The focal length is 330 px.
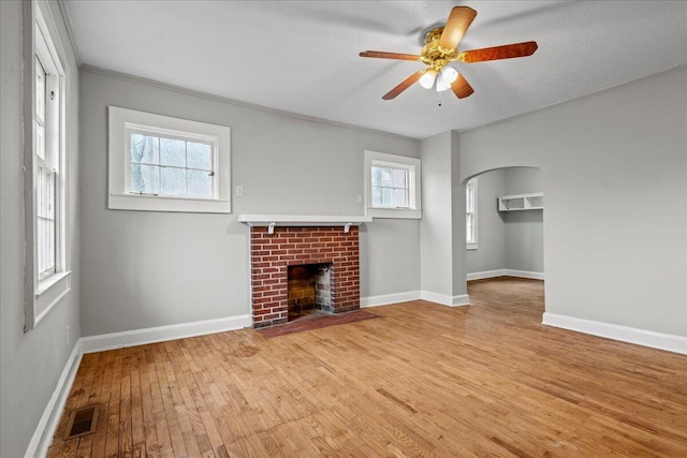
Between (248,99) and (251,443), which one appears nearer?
(251,443)

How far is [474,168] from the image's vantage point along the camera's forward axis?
486cm

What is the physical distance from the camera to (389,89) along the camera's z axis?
3545 millimetres

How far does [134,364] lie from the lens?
279 centimetres

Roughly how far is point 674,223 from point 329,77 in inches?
139

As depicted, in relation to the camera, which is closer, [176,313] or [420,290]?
[176,313]

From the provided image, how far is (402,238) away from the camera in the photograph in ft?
17.2

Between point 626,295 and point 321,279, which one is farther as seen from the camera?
point 321,279

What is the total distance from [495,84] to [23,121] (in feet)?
12.0

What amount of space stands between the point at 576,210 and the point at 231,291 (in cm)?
400

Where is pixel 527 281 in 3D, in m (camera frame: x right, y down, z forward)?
(3.97, 1.13, 7.17)

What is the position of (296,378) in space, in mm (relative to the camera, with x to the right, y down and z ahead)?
(-357, 1139, 2539)

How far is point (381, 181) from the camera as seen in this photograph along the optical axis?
17.1ft

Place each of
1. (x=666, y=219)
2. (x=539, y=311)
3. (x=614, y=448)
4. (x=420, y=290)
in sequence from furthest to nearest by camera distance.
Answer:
(x=420, y=290), (x=539, y=311), (x=666, y=219), (x=614, y=448)

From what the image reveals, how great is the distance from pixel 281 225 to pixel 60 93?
229 cm

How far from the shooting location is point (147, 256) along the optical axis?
3316 mm

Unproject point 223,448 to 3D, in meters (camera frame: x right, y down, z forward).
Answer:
(-0.62, 1.13, 1.71)

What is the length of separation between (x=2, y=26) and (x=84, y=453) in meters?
1.95

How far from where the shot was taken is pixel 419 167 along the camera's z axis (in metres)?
5.44

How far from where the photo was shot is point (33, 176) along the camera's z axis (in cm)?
155

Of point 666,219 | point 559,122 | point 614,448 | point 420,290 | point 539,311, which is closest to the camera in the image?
point 614,448

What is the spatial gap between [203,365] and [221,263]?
1.23 m

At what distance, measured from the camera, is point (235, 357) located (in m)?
2.95
